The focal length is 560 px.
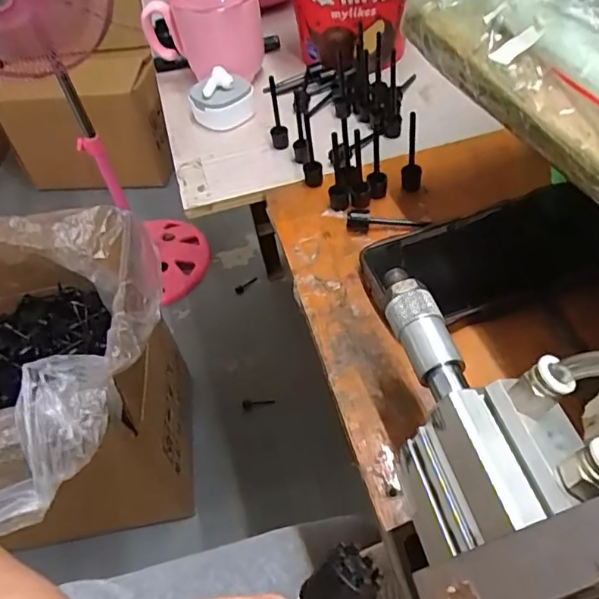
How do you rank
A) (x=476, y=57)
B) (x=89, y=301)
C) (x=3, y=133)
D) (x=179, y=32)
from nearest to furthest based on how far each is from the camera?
(x=476, y=57), (x=179, y=32), (x=89, y=301), (x=3, y=133)

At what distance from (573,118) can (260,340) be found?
108.1cm

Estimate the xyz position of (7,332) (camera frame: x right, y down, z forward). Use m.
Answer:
(-0.466, 0.051, 0.911)

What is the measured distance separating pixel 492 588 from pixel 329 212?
0.296 metres

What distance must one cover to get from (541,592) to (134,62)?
1.554m

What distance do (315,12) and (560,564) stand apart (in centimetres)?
48.1

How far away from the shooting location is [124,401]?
2.431 feet

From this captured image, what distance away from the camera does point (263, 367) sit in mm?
1248

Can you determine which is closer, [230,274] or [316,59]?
[316,59]

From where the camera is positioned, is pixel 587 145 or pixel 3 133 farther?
pixel 3 133

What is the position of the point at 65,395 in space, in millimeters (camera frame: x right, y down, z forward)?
(-256, 105, 625)

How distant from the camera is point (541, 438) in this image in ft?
0.631

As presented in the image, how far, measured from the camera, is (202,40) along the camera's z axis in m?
0.543

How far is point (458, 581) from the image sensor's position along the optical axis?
6.54 inches

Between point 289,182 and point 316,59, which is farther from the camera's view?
point 316,59

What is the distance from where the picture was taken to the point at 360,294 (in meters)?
0.364

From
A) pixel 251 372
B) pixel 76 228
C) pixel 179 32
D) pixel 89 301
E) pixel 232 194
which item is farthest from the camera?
pixel 251 372

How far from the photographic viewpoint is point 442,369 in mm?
240

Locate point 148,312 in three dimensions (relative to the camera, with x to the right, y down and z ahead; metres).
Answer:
(-0.200, 0.017, 0.747)

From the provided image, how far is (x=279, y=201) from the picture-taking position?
0.429 meters

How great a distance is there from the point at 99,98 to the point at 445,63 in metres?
1.351

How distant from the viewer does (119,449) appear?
75.3 centimetres

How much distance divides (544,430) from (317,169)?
285 millimetres
